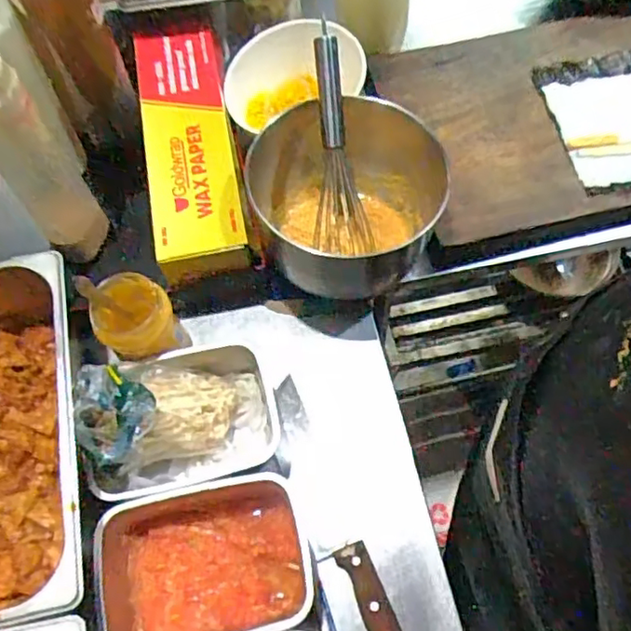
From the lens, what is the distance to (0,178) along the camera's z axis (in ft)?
1.880

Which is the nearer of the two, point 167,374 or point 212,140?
point 167,374

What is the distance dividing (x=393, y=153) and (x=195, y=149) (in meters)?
0.237

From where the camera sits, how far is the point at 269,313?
2.323 ft

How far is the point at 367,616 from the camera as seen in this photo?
569 mm

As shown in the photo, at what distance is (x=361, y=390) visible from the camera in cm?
67.8

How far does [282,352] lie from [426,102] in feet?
1.226

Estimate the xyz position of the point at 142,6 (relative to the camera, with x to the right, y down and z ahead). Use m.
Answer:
(-0.206, -0.369, 0.729)

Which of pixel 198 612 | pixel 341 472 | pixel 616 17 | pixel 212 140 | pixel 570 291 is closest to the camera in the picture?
pixel 198 612

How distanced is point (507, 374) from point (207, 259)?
904 millimetres

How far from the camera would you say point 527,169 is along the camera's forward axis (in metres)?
0.751

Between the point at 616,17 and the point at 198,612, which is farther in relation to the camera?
the point at 616,17

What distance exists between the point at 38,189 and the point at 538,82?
615 millimetres

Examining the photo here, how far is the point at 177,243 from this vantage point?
0.630 metres

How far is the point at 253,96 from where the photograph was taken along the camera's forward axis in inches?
31.45

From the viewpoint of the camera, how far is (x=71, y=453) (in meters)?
0.502

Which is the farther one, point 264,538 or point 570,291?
point 570,291

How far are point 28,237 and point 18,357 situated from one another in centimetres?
12.6

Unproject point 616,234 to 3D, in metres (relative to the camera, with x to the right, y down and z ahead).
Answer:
(0.365, -0.098, 0.742)

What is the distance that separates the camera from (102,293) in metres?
0.597

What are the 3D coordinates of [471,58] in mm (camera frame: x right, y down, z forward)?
(206, -340, 808)

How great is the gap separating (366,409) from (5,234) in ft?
1.363

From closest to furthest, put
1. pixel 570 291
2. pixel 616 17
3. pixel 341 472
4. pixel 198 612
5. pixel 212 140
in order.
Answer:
pixel 198 612 < pixel 341 472 < pixel 212 140 < pixel 616 17 < pixel 570 291
